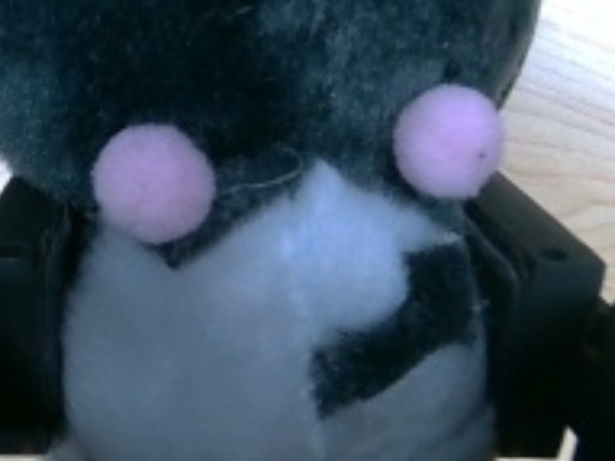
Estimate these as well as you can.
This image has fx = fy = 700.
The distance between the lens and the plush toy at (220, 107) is 6.9 centimetres.
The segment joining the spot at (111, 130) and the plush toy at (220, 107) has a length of 1.1 centimetres.
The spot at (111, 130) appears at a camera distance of 6.9 centimetres.
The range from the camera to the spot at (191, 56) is 6.6 centimetres.
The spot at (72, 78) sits 6.6 centimetres from the camera.
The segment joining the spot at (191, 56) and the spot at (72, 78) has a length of 1.2 centimetres.
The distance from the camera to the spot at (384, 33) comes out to 7.0 centimetres.
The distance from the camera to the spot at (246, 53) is 6.7 centimetres.
